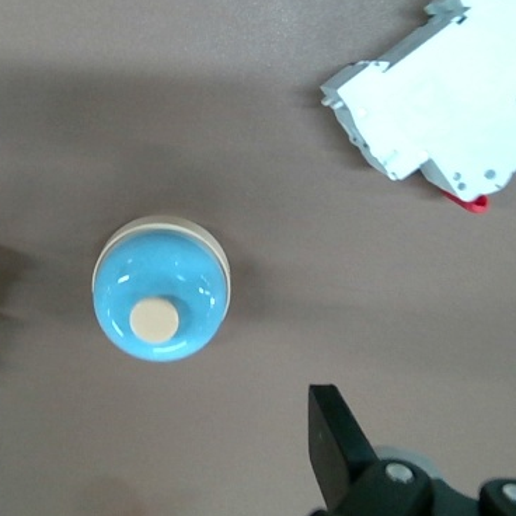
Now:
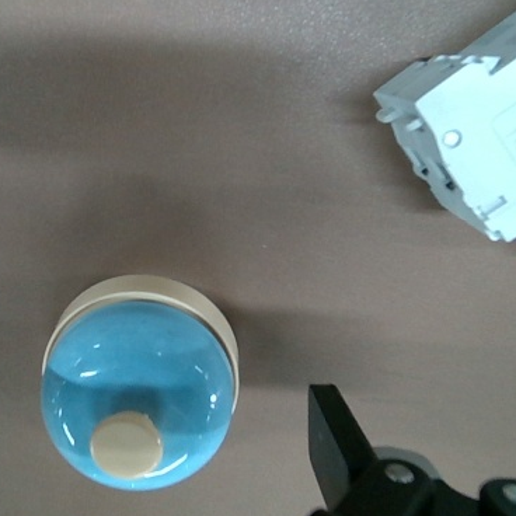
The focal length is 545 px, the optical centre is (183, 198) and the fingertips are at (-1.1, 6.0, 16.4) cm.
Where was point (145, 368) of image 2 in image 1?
[166, 272]
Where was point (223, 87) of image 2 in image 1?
[218, 84]
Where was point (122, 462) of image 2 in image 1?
[151, 329]
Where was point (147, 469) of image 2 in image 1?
[168, 335]
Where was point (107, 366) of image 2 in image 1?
[139, 270]
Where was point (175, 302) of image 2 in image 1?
[186, 230]
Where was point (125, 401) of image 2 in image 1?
[153, 292]
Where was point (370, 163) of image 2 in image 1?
[320, 135]
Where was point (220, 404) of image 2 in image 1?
[218, 299]
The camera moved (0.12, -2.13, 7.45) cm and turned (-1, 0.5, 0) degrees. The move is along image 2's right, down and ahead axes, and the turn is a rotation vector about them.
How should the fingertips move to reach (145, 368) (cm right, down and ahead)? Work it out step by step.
Same point in image 1: (166, 272)
Lens distortion: small
Corrected for the turn = (166, 272) rotated by (1, -0.5, 0) degrees = (161, 262)
Shift in y = 262 − 368 = -106 px
Pixels from centre = 262 − 198 = 64 px
Depth = (focal length × move down − pixels from centre × move ahead) ÷ shift = (545 × (-2.13) − 64 × 7.45) ÷ (-106) = (-1160.85 − 476.8) ÷ (-106) = -1637.65 ÷ (-106) = 15.4 cm
Right of the camera = (x − centre x) × depth ÷ focal length = (145 − 183) × 15.4 ÷ 545 = -1.1 cm
Down from the camera = (y − centre y) × depth ÷ focal length = (368 − 198) × 15.4 ÷ 545 = 4.8 cm
From the fingertips = (right, down, depth) − fingertips = (-1.1, 4.8, 15.4) − (-1.1, 6.0, 16.4) = (0.0, -1.2, -1.0) cm
Between the fingers? maybe
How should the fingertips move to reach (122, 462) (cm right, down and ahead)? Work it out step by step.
Same point in image 1: (151, 329)
Lens distortion: small
Corrected for the turn = (151, 329) rotated by (1, -0.5, 0) degrees = (146, 319)
Shift in y = 319 − 462 = -143 px
Pixels from centre = 319 − 198 = 121 px
Depth = (focal length × move down − pixels from centre × move ahead) ÷ shift = (545 × (-2.13) − 121 × 7.45) ÷ (-143) = (-1160.85 − 901.45) ÷ (-143) = -2062.3 ÷ (-143) = 14.4 cm
Right of the camera = (x − centre x) × depth ÷ focal length = (122 − 183) × 14.4 ÷ 545 = -1.6 cm
Down from the camera = (y − centre y) × depth ÷ focal length = (462 − 198) × 14.4 ÷ 545 = 7.0 cm
From the fingertips = (right, down, depth) − fingertips = (-1.6, 7.0, 14.4) − (-1.1, 6.0, 16.4) = (-0.5, 1.0, -2.0) cm
Between the fingers? yes
